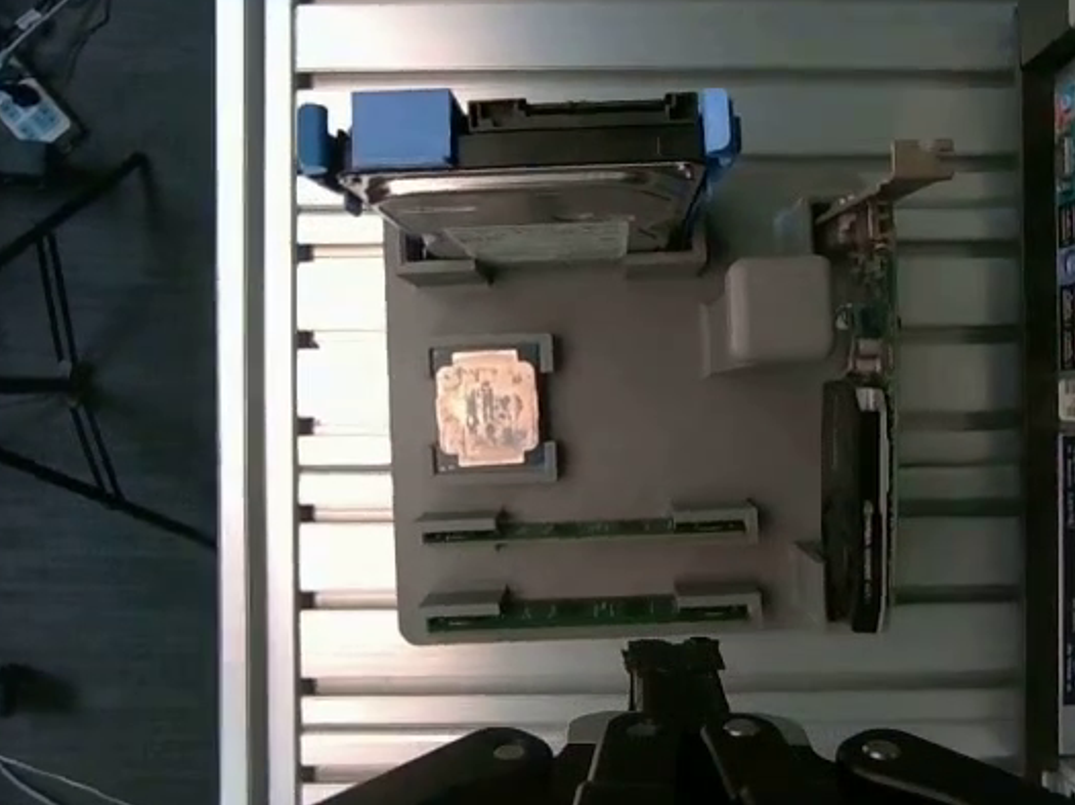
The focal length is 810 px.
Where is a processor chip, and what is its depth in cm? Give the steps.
Location: (486, 392)
Endpoints: (484, 351), (490, 466)
Size in pixels = √((490 − 484)² + (466 − 351)²) = 115 px
Physical size ≈ 4.9 cm
Distance = focal length × physical size ÷ size in pixels = 810 × 4.9 ÷ 115 = 34.5 cm
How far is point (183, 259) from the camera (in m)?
1.19
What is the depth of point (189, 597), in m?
1.19
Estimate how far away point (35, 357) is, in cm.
118.5
